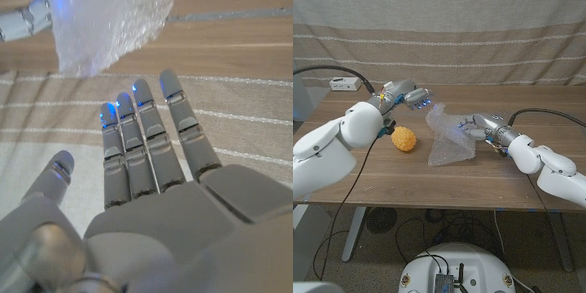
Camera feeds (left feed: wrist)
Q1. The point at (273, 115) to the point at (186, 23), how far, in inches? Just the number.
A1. 16.0

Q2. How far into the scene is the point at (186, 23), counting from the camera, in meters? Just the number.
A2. 0.409

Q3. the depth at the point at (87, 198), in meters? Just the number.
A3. 0.715

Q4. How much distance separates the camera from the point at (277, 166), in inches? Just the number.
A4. 24.4

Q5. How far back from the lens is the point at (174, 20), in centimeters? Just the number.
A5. 39.9

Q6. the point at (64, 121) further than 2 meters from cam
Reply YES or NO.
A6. NO.

